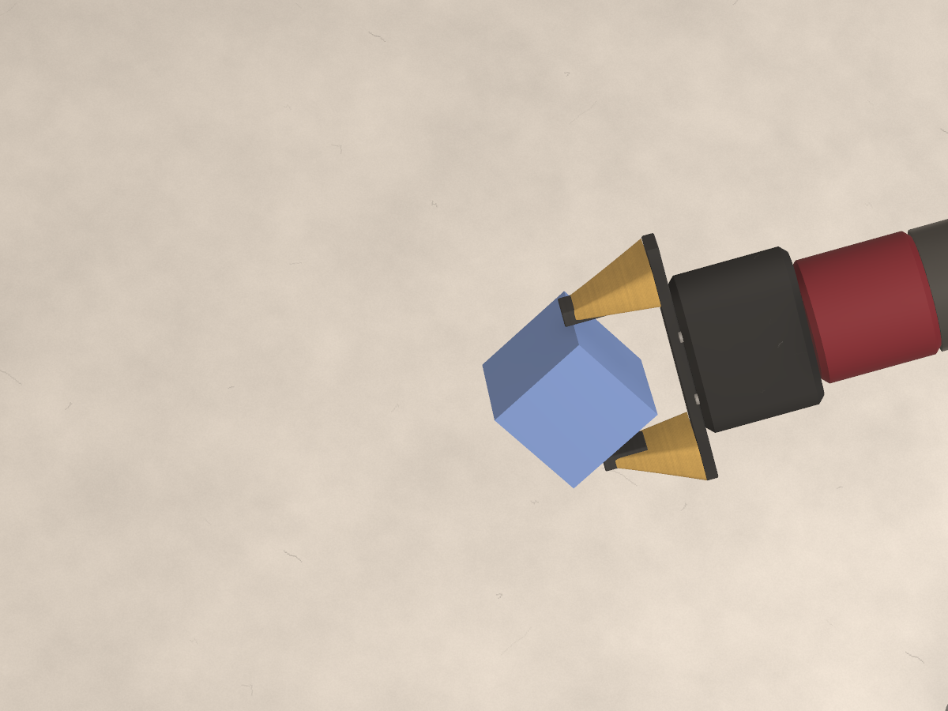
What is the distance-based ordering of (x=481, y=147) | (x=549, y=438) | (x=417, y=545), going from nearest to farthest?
(x=549, y=438) < (x=417, y=545) < (x=481, y=147)

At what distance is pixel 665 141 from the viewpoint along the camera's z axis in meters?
1.91

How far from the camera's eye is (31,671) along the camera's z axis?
5.655ft

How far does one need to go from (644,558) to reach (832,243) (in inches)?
8.48

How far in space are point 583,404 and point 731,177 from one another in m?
0.30

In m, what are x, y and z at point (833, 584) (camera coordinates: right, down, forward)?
(0.179, 0.114, 1.798)

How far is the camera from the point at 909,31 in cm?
196.6

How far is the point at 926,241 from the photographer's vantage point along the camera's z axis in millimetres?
1648

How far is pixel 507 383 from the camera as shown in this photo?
5.441 feet

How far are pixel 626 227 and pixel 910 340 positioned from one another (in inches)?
10.79

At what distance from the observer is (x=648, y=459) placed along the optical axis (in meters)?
1.68

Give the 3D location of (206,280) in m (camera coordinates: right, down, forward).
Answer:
(-0.136, -0.038, 1.838)

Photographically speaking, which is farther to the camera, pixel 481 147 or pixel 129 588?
pixel 481 147

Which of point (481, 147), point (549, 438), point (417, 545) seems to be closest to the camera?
point (549, 438)

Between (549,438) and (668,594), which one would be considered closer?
(549,438)

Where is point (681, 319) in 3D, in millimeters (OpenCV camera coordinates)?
(94, -16, 1646)

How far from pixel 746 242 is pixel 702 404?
238mm

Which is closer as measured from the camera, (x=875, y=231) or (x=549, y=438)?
(x=549, y=438)

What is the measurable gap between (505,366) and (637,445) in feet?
0.24

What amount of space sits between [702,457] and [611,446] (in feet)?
0.17

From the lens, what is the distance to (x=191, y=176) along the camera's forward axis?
73.50 inches

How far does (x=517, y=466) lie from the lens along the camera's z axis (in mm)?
1808

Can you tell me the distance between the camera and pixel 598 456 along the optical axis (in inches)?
65.31
